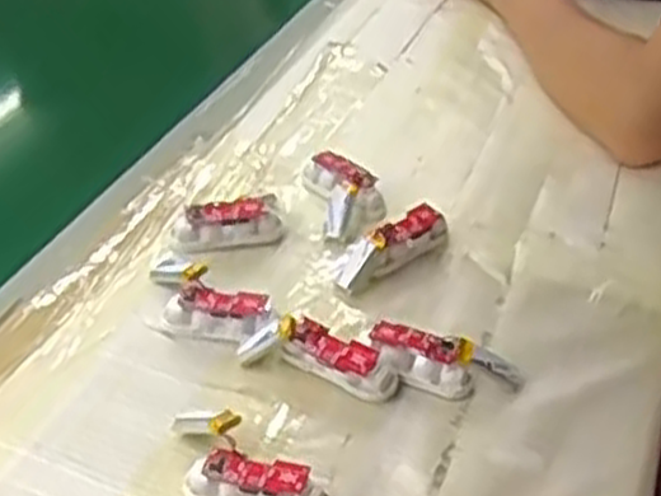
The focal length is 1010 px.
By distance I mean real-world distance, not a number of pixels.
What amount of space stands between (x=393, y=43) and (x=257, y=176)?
21.1cm

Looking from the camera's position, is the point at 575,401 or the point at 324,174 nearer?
the point at 575,401

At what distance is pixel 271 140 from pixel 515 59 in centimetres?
22.0

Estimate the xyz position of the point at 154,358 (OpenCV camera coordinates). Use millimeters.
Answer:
(-87, 54, 504)

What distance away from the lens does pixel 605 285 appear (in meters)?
0.549

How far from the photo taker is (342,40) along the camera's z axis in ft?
2.542

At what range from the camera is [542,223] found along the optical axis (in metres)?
0.599

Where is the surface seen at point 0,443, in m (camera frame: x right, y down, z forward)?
(-0.146, 0.087, 0.458)

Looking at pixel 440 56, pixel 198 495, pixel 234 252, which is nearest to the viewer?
pixel 198 495

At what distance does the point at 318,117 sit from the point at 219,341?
23.0 cm

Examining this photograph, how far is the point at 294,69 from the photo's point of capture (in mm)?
739

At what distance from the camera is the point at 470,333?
0.525 m

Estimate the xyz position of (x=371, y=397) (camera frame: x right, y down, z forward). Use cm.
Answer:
(2.0, 7.2, 48.3)

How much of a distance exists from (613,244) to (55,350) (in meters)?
0.313

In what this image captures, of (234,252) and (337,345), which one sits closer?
(337,345)

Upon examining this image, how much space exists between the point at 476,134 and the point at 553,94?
89 millimetres

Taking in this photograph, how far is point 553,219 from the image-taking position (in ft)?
1.973

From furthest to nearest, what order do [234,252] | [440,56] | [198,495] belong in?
[440,56], [234,252], [198,495]

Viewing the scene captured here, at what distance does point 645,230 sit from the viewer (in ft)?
1.920

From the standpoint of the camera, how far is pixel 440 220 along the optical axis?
1.871ft

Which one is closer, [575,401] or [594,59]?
[575,401]

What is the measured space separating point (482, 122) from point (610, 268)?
16.8 centimetres

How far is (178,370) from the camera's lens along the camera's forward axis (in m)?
0.498
